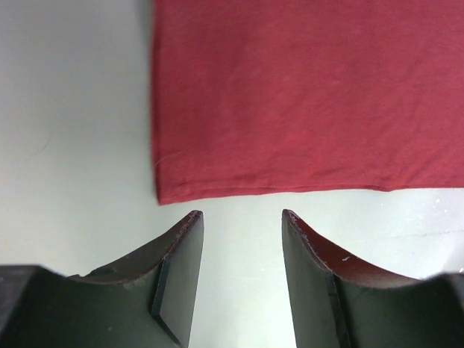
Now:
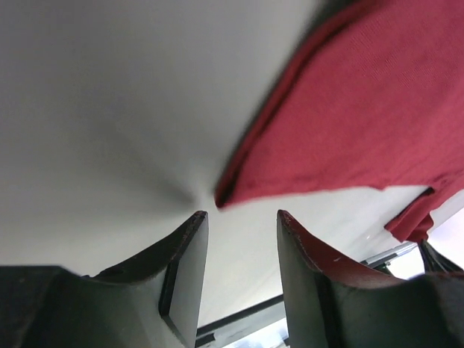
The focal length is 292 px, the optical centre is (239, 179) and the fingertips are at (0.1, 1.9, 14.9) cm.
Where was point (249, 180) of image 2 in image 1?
[178, 180]
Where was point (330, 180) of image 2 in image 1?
[283, 178]
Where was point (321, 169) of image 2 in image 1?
[263, 167]
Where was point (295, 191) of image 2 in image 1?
[244, 191]
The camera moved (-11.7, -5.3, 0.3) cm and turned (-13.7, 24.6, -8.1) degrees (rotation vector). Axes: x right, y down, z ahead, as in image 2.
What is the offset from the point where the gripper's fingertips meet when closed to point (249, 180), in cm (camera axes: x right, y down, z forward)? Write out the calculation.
In image 1: (178, 180)
Lens distortion: small
Without the rotation = (178, 180) rotated by (13.7, -24.6, 8.1) degrees = (24, 79)
Shift in x = 24 − 249 = -225 px
Pixels from centre = 24 − 239 = -215 px
Depth = (focal length × move right − pixels from centre × move ahead) / shift = (292 × (-11.7) − (-215) × 0.3) / (-225) = (-3416.4 − (-64.5)) / (-225) = -3351.9 / (-225) = 14.9 cm
Right of the camera = (x − centre x) × depth / focal length = (249 − 239) × 14.9 / 292 = 0.5 cm
Down from the camera = (y − centre y) × depth / focal length = (180 − 179) × 14.9 / 292 = 0.1 cm
Offset = (right, down, depth) − fingertips = (0.5, 0.1, 14.9) − (0.1, 1.9, 14.9) = (0.4, -1.8, 0.0) cm
Is that point where the fingertips would close? maybe
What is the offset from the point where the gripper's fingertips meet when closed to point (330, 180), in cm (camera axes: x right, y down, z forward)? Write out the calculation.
In image 1: (283, 178)
Lens distortion: small
Without the rotation = (283, 178) rotated by (13.7, -24.6, 8.1) degrees = (159, 102)
Shift in x = 159 − 330 = -171 px
Pixels from centre = 159 − 239 = -80 px
Depth = (focal length × move right − pixels from centre × move ahead) / shift = (292 × (-11.7) − (-80) × 0.3) / (-171) = (-3416.4 − (-24)) / (-171) = -3392.4 / (-171) = 19.8 cm
Right of the camera = (x − centre x) × depth / focal length = (330 − 239) × 19.8 / 292 = 6.2 cm
Down from the camera = (y − centre y) × depth / focal length = (180 − 179) × 19.8 / 292 = 0.1 cm
Offset = (right, down, depth) − fingertips = (6.2, 0.1, 19.8) − (0.1, 1.9, 14.9) = (6.1, -1.8, 4.9) cm
Is that point where the fingertips would close? no
